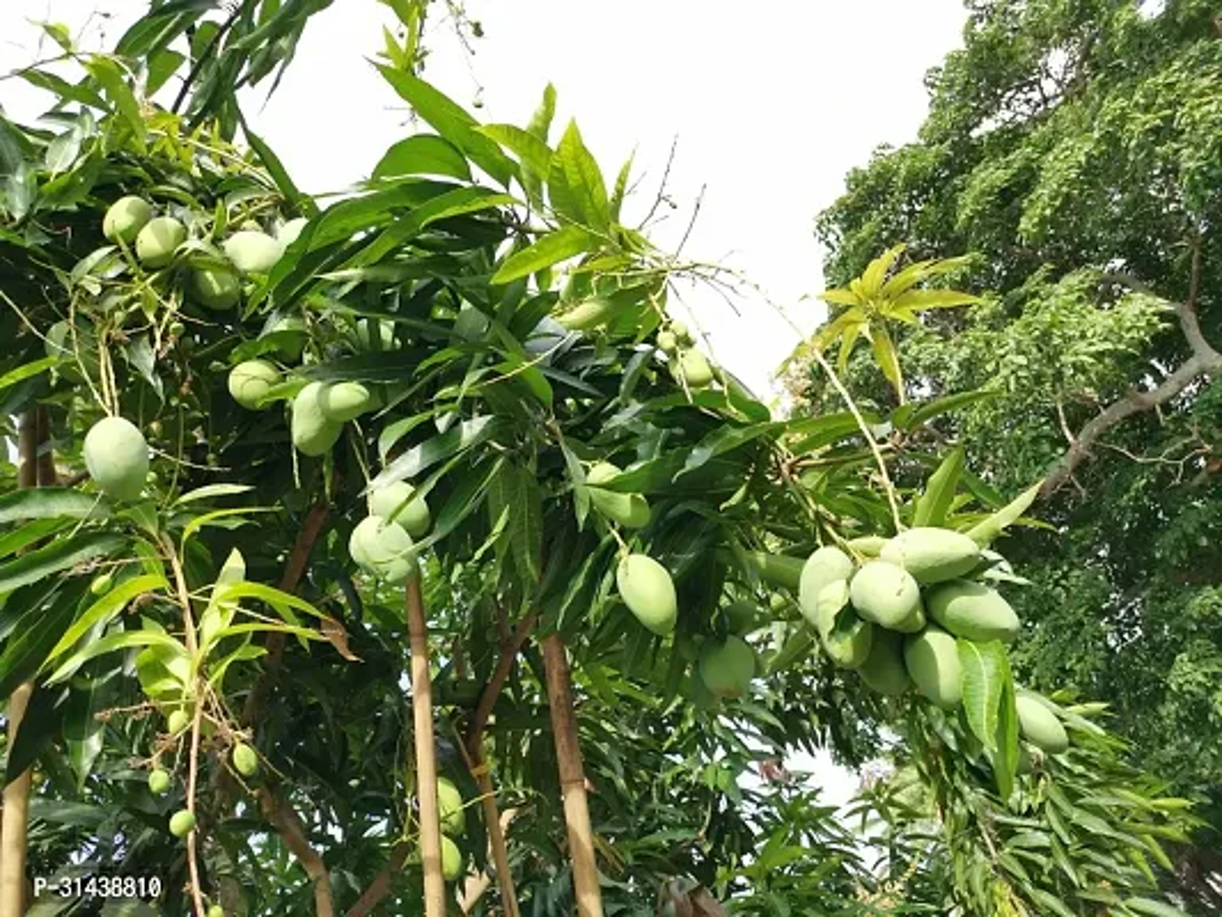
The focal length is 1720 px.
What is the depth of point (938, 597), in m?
1.825
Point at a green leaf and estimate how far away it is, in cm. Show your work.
Location: (113, 647)
Edge pixels: (47, 679), (173, 638)
Apparent size = sqrt((173 - 47)^2 + (679 - 638)^2) = 133 px
Actual size: about 14.7 cm
Depth = focal length * actual size / apparent size = 1720 * 14.7 / 133 = 190.1 cm
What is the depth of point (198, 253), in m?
2.224
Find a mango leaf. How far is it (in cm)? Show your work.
Location: (1005, 734)
Edge pixels: (1005, 654), (1005, 798)
Apparent size = 798 - 654 = 144 px
Actual size: about 15.3 cm
Depth = focal length * actual size / apparent size = 1720 * 15.3 / 144 = 182.8 cm
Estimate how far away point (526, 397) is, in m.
2.060
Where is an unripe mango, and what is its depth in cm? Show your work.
Location: (931, 553)
Edge pixels: (883, 551), (980, 558)
Apparent size = sqrt((980 - 883)^2 + (558 - 551)^2) = 97 px
Actual size: about 10.1 cm
Depth = focal length * actual size / apparent size = 1720 * 10.1 / 97 = 179.1 cm
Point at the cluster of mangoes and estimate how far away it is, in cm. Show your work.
Location: (915, 620)
Edge pixels: (810, 555), (1067, 734)
Apparent size = sqrt((1067 - 810)^2 + (734 - 555)^2) = 313 px
Actual size: about 32.9 cm
Depth = focal length * actual size / apparent size = 1720 * 32.9 / 313 = 180.8 cm
